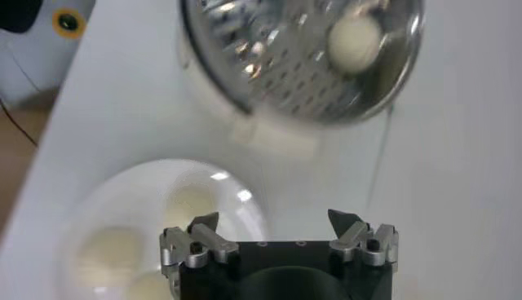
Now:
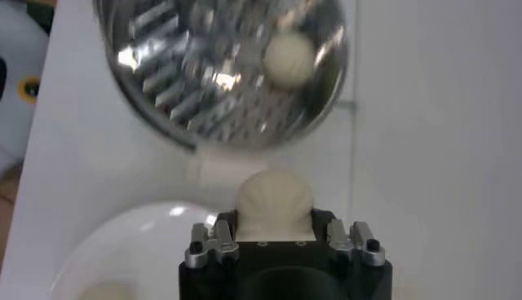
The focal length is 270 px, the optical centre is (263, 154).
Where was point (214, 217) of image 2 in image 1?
[237, 185]
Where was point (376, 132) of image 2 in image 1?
[408, 137]
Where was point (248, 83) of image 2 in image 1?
[308, 56]
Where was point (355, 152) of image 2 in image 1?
[381, 152]
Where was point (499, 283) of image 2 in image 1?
out of view
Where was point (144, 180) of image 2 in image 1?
[177, 135]
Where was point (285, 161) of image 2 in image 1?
[314, 146]
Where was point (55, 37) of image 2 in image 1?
out of view
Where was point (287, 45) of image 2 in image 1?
[356, 27]
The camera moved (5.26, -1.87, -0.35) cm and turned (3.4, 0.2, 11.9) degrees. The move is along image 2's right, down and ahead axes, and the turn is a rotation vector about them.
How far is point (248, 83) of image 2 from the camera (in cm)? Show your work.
Same point in image 1: (308, 56)
Lens distortion: small
Corrected for the turn = (308, 56) rotated by (-3.4, -0.2, -11.9) degrees = (287, 67)
Parallax in x = 287 - 248 = 39 px
Pixels from centre = 287 - 263 = 24 px
Depth = (focal length * move right - pixels from centre * move ahead) / parallax = (270 * 5.26 - 24 * (-0.35)) / 39 = (1420.2 - (-8.4)) / 39 = 1428.6 / 39 = 36.6 cm
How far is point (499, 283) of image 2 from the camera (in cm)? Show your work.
Same point in image 1: out of view, so can't triangulate
Depth ~ 59.2 cm
